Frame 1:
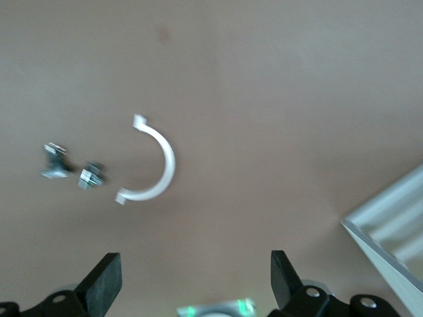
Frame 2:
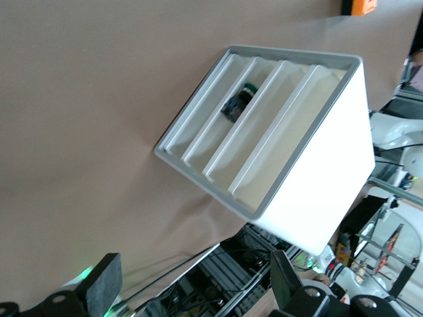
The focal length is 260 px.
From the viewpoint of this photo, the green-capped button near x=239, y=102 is 486 mm away.
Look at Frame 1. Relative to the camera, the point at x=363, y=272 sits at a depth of 627 mm.
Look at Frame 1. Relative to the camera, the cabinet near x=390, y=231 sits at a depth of 509 mm.
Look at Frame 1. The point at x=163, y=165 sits 554 mm from the camera.
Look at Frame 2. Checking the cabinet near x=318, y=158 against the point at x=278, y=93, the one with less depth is the cabinet near x=318, y=158.
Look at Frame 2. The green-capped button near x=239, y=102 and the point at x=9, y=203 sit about 424 mm from each other.
